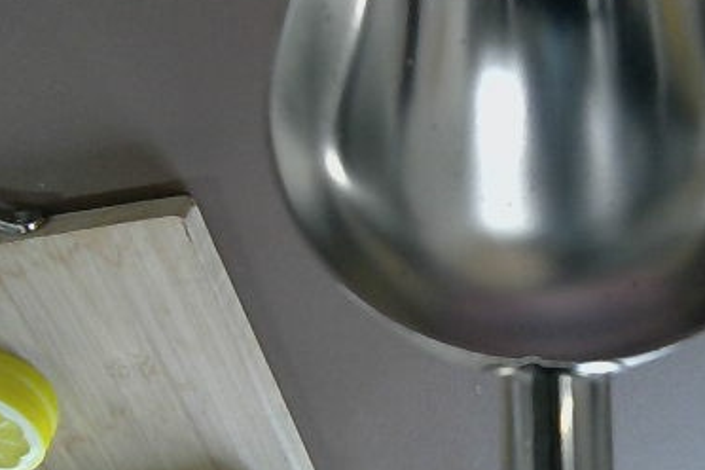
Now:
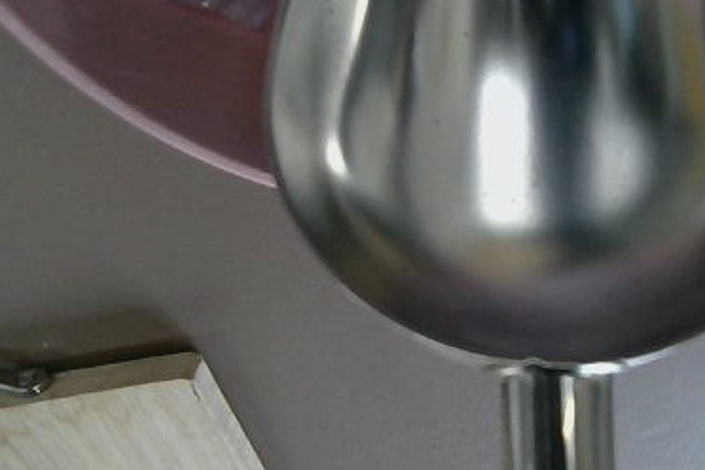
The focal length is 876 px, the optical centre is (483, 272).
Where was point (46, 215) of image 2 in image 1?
[47, 36]
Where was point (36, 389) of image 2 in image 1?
[31, 226]
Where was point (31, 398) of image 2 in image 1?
[25, 235]
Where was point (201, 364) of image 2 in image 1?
[194, 207]
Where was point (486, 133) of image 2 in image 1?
moved
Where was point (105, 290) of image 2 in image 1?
[102, 124]
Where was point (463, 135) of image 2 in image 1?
moved
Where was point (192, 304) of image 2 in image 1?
[187, 142]
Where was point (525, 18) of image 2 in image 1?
moved
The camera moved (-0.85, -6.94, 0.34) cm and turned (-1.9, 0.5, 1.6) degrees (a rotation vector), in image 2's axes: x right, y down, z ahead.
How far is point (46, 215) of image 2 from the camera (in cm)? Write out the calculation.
In image 1: (47, 36)
Lens distortion: small
With the camera's turn undone = (47, 36) rotated by (1.9, -0.5, -1.6) degrees = (26, 16)
Shift in y = 16 - 215 = -199 px
Pixels from centre = 16 - 272 = -256 px
Depth = (focal length * move down - pixels from centre * move ahead) / shift = (876 * (-6.94) - (-256) * 0.34) / (-199) = (-6079.44 - (-87.04)) / (-199) = -5992.4 / (-199) = 30.1 cm
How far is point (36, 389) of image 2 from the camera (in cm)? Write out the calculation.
In image 1: (31, 226)
Lens distortion: small
With the camera's turn undone = (31, 226) rotated by (1.9, -0.5, -1.6) degrees = (19, 209)
Shift in y = 209 - 389 = -180 px
Pixels from centre = 209 - 272 = -63 px
Depth = (focal length * move down - pixels from centre * move ahead) / shift = (876 * (-6.94) - (-63) * 0.34) / (-180) = (-6079.44 - (-21.42)) / (-180) = -6058.02 / (-180) = 33.7 cm
